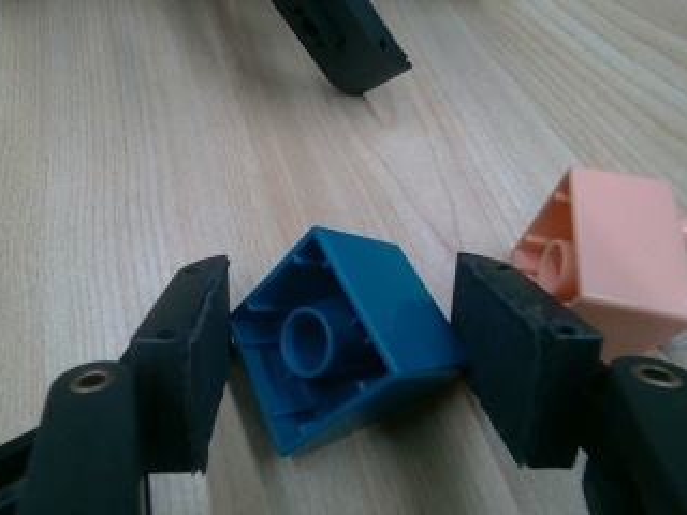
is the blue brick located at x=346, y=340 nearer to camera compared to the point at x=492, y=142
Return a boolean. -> true
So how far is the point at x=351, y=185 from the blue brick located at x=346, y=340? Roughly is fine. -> 6 centimeters
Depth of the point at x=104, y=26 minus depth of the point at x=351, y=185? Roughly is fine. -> 3 centimeters
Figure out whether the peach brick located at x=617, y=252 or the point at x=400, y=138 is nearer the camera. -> the peach brick located at x=617, y=252
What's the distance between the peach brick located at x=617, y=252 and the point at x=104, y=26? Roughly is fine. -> 18 centimeters
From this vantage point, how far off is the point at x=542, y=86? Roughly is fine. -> 16 centimeters
